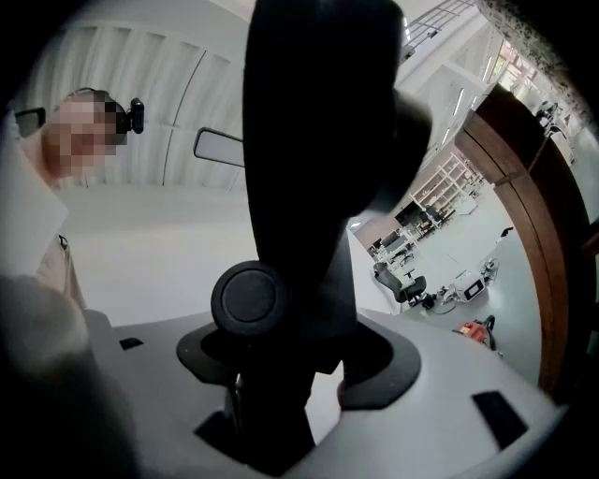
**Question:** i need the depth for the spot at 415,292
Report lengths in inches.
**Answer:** about 69.2 inches

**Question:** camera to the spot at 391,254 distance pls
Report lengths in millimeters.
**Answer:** about 4425 millimeters

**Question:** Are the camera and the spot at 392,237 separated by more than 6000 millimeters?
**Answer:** no

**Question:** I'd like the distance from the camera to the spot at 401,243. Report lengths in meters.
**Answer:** about 4.195 meters

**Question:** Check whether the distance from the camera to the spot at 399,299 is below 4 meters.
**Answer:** yes

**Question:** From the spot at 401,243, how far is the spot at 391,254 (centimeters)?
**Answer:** about 48.5 centimeters

